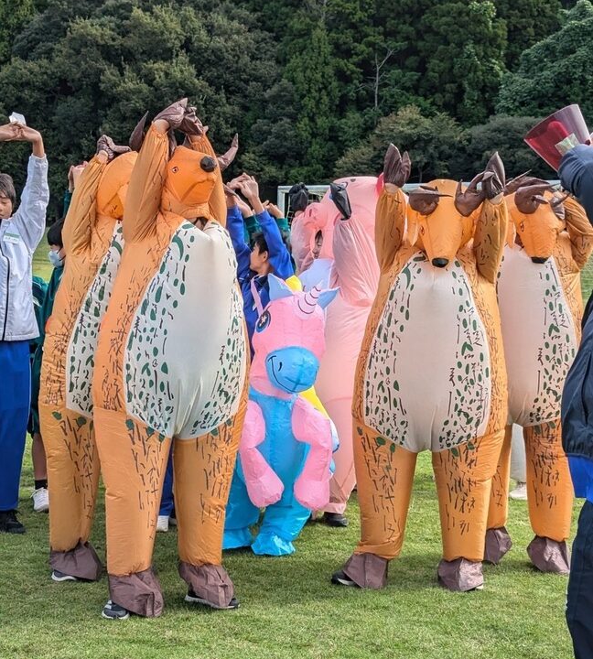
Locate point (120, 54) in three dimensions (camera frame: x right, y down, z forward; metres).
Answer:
(-5.84, -9.11, 29.40)

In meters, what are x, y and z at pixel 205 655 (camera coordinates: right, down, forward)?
(-0.32, 1.14, 3.10)

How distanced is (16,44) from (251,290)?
30255 millimetres

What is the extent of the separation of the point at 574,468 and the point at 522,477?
297 cm

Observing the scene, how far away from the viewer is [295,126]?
28816mm

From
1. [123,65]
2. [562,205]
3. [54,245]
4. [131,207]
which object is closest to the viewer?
[131,207]

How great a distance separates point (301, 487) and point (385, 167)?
62.8 inches

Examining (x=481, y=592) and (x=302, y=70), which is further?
(x=302, y=70)

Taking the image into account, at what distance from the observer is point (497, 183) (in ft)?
11.9

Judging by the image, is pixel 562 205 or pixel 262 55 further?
pixel 262 55

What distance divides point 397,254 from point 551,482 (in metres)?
1.34

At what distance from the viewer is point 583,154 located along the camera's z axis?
217 cm

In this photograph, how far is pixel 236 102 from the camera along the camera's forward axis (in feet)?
97.0

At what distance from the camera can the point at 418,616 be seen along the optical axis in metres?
3.53

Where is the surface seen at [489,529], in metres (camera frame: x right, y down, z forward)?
(0.95, 0.98, 4.35)

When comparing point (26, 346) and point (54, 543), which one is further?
point (26, 346)

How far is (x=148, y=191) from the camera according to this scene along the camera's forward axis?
3344mm

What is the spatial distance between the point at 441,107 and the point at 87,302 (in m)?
26.8

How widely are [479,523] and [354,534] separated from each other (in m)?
1.16

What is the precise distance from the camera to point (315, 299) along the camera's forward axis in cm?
433

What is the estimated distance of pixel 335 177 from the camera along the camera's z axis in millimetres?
27877

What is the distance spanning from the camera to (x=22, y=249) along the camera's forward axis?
15.4 ft

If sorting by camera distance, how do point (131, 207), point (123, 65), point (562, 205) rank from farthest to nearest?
point (123, 65) → point (562, 205) → point (131, 207)
